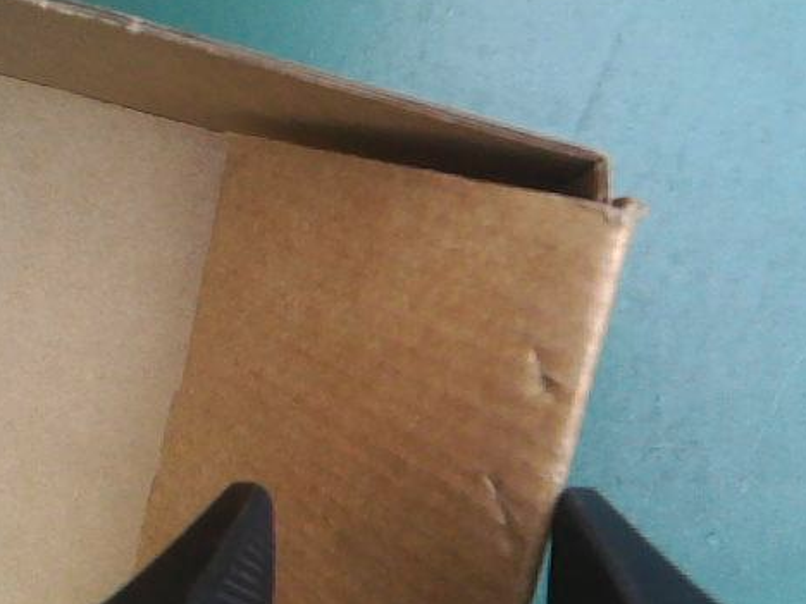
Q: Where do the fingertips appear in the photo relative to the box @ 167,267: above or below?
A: below
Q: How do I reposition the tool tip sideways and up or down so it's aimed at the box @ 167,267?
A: 6.3cm left / 0.8cm up
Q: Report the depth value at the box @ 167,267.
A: 22.4cm
